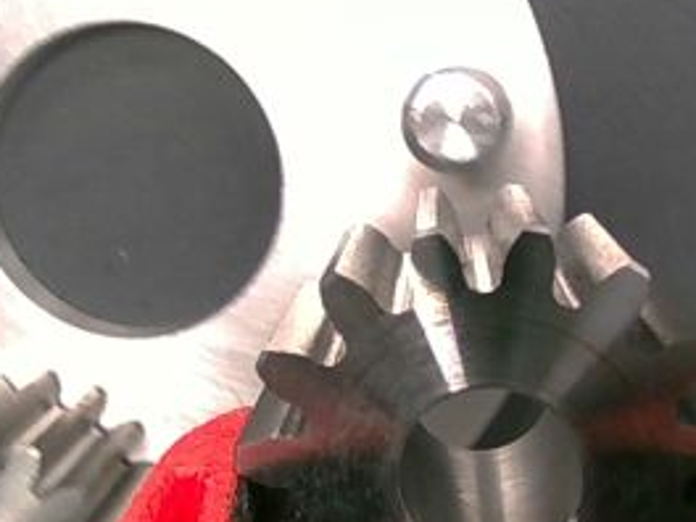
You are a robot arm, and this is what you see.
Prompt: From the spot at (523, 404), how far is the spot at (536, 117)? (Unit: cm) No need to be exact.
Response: approx. 7cm

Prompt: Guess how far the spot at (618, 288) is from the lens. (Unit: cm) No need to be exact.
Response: approx. 8cm

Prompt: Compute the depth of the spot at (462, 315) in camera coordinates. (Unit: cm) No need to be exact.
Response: approx. 8cm

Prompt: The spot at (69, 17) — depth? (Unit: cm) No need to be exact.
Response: approx. 16cm

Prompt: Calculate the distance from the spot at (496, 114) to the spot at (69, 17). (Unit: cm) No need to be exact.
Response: approx. 7cm

